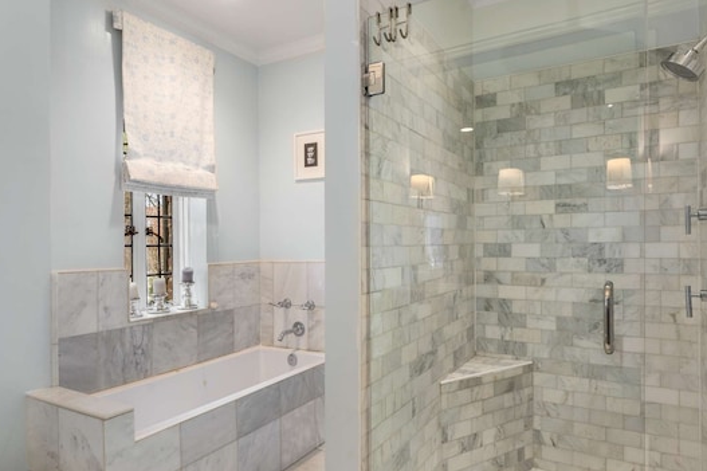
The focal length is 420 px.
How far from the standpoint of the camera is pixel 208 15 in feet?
10.2

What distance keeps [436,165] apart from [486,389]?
1.20 metres

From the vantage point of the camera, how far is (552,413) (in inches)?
88.4

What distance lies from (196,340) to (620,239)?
277cm

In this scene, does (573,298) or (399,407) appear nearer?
(399,407)

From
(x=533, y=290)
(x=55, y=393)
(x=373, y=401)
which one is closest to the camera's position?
(x=373, y=401)

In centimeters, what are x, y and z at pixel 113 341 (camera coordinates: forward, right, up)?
(254, -142, -63)

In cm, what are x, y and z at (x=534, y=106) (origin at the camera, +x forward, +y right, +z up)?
(245, 105, 74)

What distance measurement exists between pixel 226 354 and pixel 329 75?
240cm

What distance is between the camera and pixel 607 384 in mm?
2071

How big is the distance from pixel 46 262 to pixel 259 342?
1.80m

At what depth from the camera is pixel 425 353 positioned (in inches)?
77.7

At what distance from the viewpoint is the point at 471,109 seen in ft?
8.12

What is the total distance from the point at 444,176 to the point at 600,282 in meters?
0.99

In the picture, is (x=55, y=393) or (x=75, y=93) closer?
(x=55, y=393)

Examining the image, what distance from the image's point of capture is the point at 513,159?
98.5 inches

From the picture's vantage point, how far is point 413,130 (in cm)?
196

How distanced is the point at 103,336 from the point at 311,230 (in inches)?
63.6

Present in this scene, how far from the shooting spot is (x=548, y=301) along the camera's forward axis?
236 cm

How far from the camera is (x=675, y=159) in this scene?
1.76m

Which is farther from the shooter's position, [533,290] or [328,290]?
[533,290]

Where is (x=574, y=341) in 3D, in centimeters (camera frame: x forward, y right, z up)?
(225, 121, -58)

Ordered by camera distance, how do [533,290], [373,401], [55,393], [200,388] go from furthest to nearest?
[200,388] > [533,290] > [55,393] > [373,401]
